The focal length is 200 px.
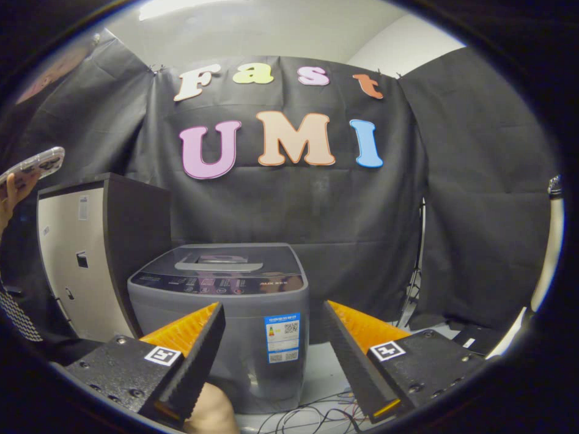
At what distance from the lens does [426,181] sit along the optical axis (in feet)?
2.665

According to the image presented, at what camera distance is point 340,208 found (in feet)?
2.609

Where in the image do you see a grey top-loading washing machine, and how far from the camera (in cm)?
(243,323), 24.4 cm

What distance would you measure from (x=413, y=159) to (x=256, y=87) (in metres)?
0.832

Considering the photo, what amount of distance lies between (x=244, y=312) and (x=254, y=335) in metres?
0.047

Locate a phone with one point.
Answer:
(29, 167)

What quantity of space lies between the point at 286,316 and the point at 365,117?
972 mm

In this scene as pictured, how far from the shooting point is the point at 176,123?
2.287 ft

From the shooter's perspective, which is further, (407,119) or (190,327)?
(407,119)

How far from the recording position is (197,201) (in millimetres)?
712

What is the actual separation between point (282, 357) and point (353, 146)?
0.873m

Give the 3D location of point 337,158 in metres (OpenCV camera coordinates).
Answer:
(0.204, -0.283, 0.791)

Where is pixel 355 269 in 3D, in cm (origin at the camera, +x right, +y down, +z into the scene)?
(28.8, 25.8, 80.7)

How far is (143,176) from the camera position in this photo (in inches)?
26.96

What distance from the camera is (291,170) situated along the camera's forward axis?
763mm

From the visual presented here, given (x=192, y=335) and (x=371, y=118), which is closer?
(x=192, y=335)

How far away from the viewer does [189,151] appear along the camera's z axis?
0.709 m

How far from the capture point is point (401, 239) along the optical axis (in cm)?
82.9

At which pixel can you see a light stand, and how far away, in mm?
[417,265], 842 mm
